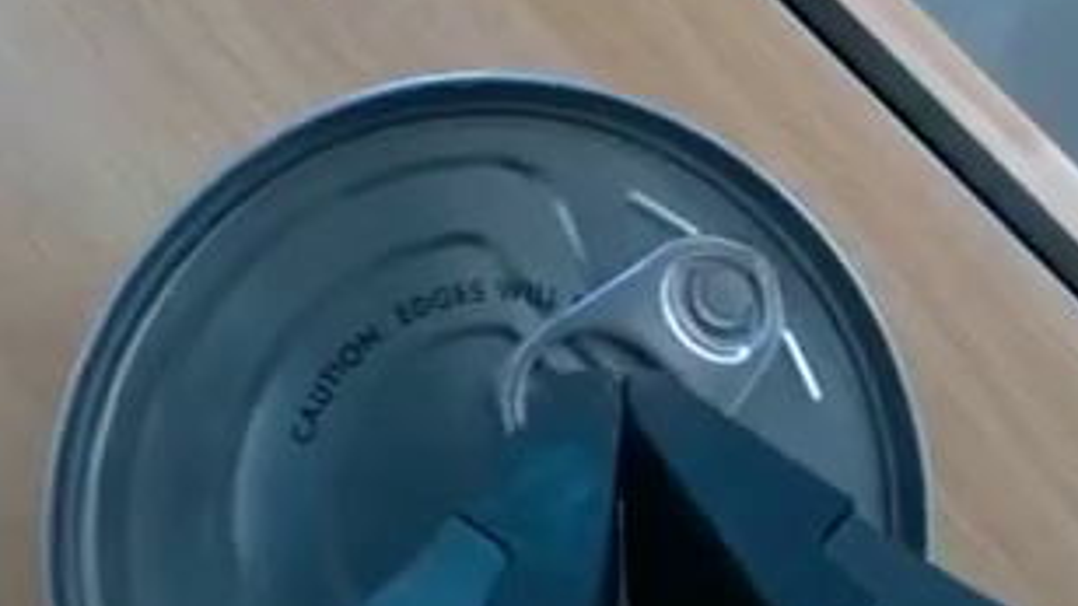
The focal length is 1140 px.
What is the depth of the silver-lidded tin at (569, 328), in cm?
11.7
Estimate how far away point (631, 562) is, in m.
0.09
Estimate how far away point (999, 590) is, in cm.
14.9
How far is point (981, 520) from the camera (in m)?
0.15
